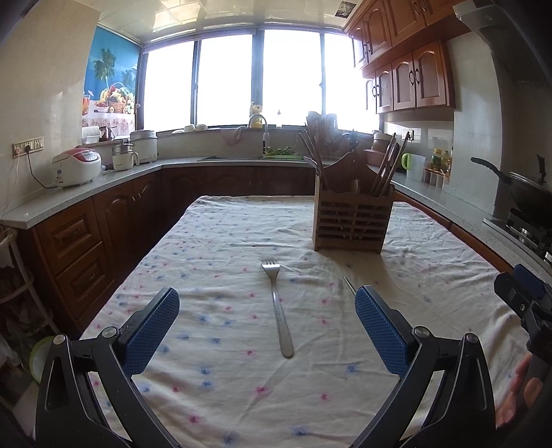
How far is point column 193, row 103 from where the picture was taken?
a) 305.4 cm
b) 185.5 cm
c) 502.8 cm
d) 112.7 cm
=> b
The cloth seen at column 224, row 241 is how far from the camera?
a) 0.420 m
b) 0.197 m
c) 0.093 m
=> a
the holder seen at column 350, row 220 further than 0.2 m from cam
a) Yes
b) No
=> a
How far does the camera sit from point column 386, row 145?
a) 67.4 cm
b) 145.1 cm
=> b
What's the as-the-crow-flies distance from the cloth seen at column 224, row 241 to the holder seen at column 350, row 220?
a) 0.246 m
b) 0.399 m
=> a
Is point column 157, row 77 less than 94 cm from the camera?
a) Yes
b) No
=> b
